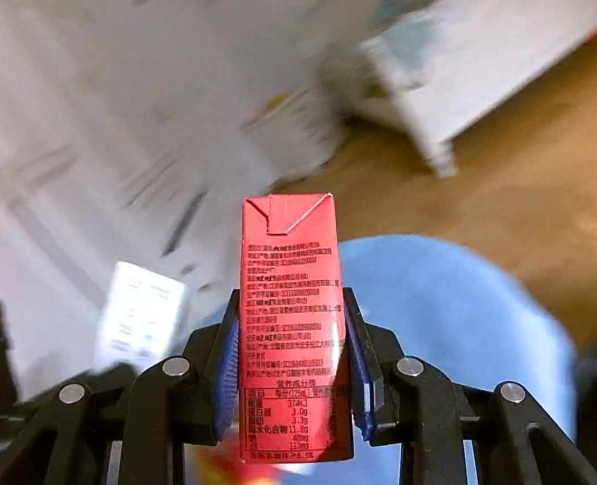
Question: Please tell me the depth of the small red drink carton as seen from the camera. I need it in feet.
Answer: 0.4 feet

